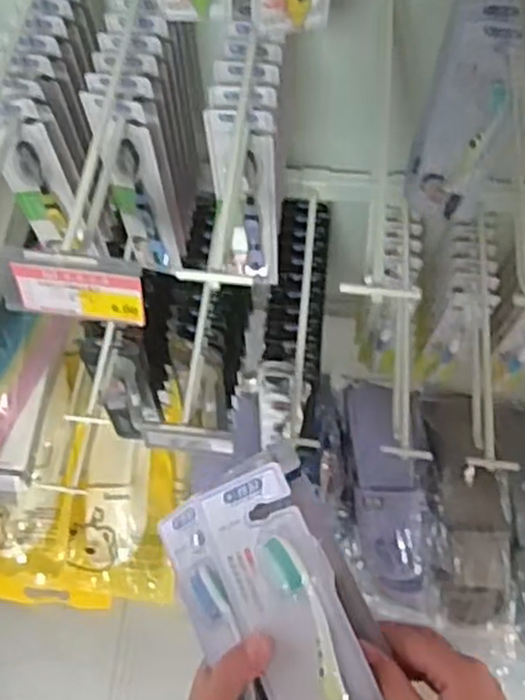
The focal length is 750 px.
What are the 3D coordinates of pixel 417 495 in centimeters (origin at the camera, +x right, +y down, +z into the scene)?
(24.8, 23.2, 124.8)

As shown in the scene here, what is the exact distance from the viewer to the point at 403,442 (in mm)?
642

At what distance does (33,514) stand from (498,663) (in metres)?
0.757

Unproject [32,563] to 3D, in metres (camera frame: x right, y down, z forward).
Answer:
(-0.362, 0.334, 1.178)

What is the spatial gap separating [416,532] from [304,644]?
842 millimetres

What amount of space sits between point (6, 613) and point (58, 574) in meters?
0.157

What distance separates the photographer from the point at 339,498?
4.142ft

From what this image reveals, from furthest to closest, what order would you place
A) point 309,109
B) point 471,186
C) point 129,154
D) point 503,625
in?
point 503,625, point 309,109, point 471,186, point 129,154

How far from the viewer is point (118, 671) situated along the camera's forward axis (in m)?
1.340

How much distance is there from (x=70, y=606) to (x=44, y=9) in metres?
1.066

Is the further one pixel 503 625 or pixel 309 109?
pixel 503 625

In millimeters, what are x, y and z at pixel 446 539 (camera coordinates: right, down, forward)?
(287, 296, 1224)

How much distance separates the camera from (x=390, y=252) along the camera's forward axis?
2.460ft

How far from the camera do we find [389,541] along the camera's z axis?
1.223m

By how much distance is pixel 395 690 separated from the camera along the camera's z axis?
0.417 m

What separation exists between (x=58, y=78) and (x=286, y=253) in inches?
12.01

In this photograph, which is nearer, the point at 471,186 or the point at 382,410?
the point at 471,186

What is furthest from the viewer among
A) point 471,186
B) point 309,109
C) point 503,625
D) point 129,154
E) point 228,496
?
point 503,625

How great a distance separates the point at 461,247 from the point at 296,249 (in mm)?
170

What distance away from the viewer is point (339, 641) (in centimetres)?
42.5

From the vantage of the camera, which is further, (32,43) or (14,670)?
(14,670)

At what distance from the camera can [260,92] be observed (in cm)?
48.5

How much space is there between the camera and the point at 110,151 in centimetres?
49.6
